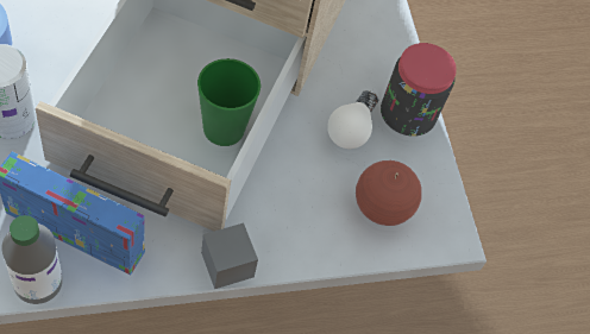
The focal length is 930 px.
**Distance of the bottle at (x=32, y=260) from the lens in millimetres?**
1000 millimeters

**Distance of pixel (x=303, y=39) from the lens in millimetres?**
1209 millimeters

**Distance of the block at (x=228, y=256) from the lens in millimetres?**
1095 millimeters

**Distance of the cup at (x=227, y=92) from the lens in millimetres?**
1213 millimeters

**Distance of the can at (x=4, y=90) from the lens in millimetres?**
1102 millimeters

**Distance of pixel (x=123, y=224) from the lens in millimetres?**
1045 millimeters

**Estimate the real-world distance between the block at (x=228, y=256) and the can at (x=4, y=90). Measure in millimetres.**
333 millimeters

